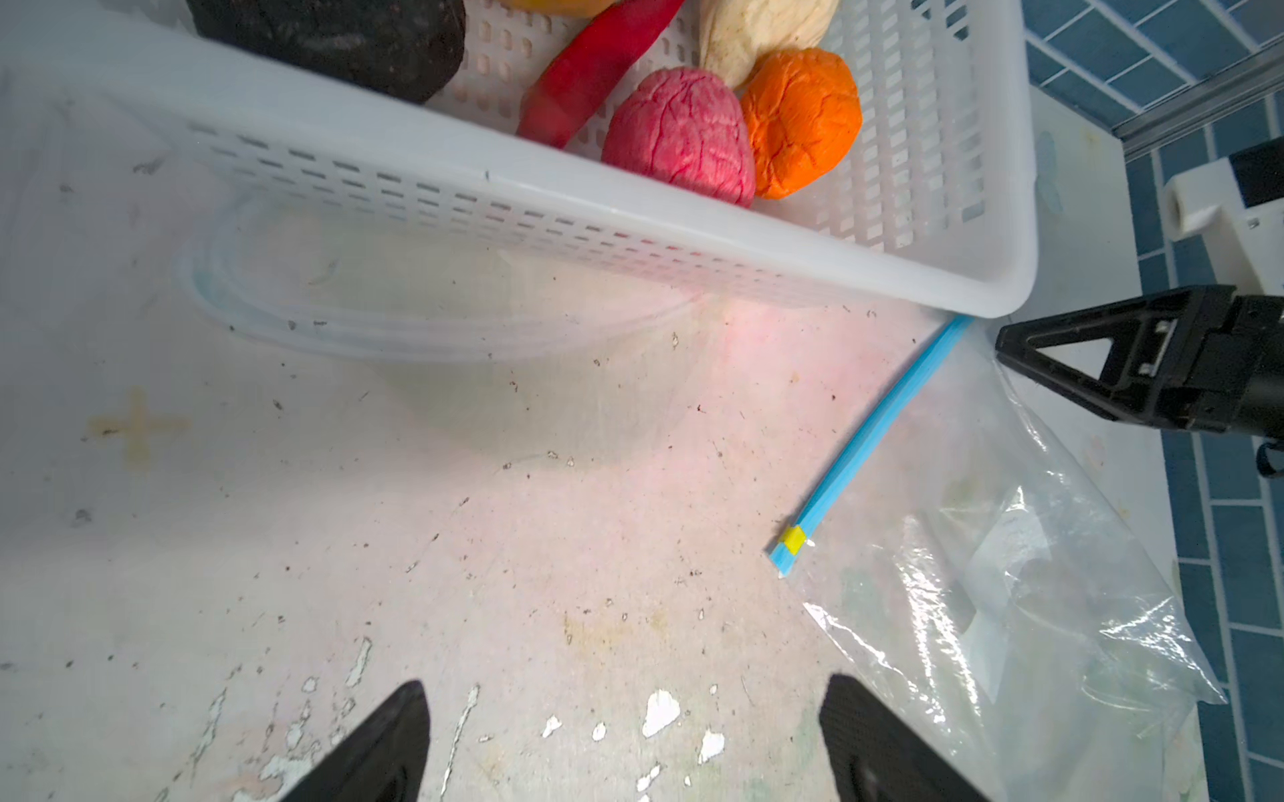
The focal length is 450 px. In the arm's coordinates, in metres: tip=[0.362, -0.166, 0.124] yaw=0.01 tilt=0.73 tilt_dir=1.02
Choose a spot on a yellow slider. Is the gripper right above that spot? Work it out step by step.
Yellow slider: at (791, 540)
Where the gripper would land: (508, 599)
Gap right in the picture ≈ 0.156 m
Gap up in the picture ≈ 0.017 m
Picture right, in the arm's axes = (cos(yaw), sin(yaw)) = (cos(0.01), sin(0.01)) = (1.000, 0.010)
Picture up, in the arm's axes = (-sin(yaw), cos(yaw)) = (-0.010, 1.000)
Move = gap right × picture right + gap up × picture up = 0.156 × (1.000, 0.010) + 0.017 × (-0.010, 1.000) = (0.156, 0.019) m
Goal = tip + move = (0.362, -0.166) + (0.156, 0.019) = (0.518, -0.147) m
Distance to move = √(0.156² + 0.019²) = 0.157 m
Lined up (within 0.02 m)? 0.157 ≥ 0.02, so no
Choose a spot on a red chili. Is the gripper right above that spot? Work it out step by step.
Red chili: at (597, 62)
Where the gripper would land: (508, 599)
Gap right in the picture ≈ 0.027 m
Gap up in the picture ≈ 0.223 m
Picture right, in the arm's axes = (cos(yaw), sin(yaw)) = (cos(0.01), sin(0.01)) = (1.000, 0.010)
Picture up, in the arm's axes = (-sin(yaw), cos(yaw)) = (-0.010, 1.000)
Move = gap right × picture right + gap up × picture up = 0.027 × (1.000, 0.010) + 0.223 × (-0.010, 1.000) = (0.025, 0.223) m
Goal = tip + move = (0.362, -0.166) + (0.025, 0.223) = (0.387, 0.057) m
Distance to move = √(0.025² + 0.223²) = 0.224 m
Lined up (within 0.02 m)? 0.224 ≥ 0.02, so no
